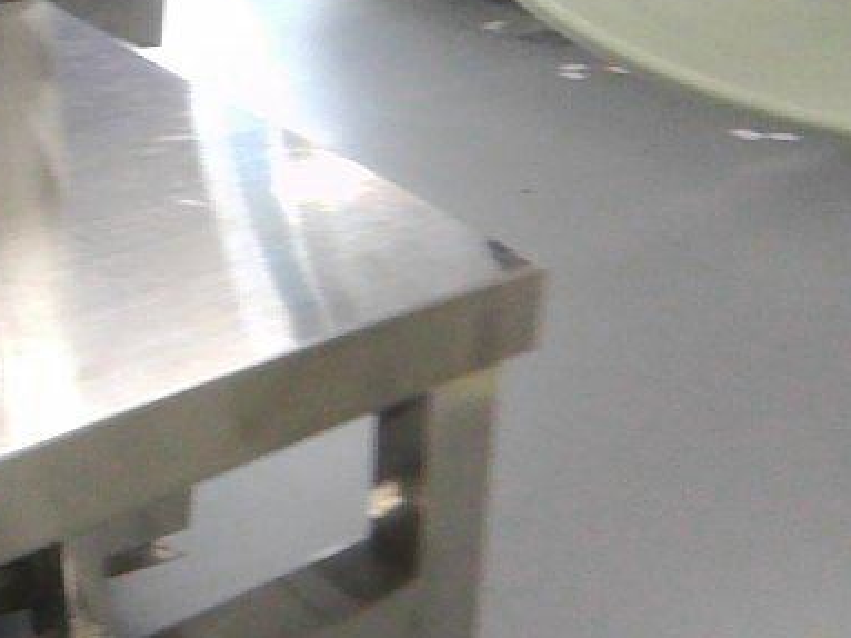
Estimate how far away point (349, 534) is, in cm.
141.6
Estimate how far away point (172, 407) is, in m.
0.339
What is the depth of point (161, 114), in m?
1.026
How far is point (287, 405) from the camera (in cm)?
36.1
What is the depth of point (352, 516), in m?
1.457
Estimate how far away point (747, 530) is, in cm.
141.4
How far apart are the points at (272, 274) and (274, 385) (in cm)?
7.5
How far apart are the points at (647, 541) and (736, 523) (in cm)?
12.8
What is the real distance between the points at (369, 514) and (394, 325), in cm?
113.9
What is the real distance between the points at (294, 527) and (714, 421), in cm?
67.0
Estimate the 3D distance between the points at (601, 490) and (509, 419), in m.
1.137
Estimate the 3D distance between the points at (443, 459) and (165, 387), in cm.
15.4
